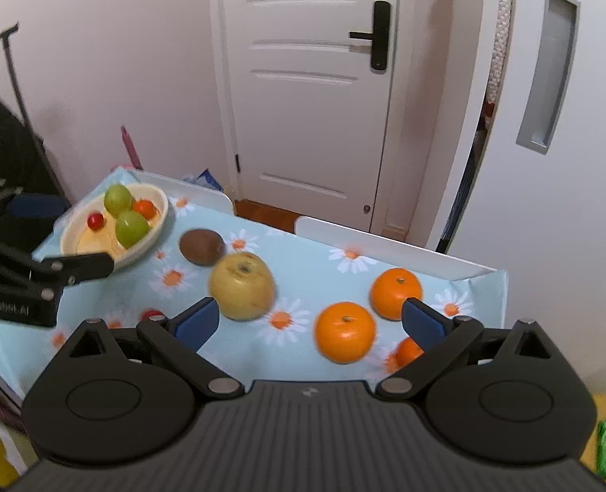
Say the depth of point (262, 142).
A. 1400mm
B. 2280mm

A.

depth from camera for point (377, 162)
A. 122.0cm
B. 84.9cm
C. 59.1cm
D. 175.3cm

A.

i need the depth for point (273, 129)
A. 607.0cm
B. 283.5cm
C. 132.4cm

C.

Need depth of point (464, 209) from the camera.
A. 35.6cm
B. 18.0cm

A.

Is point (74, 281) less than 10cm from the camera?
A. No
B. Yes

A.

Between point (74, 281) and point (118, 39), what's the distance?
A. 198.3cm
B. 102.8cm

B.

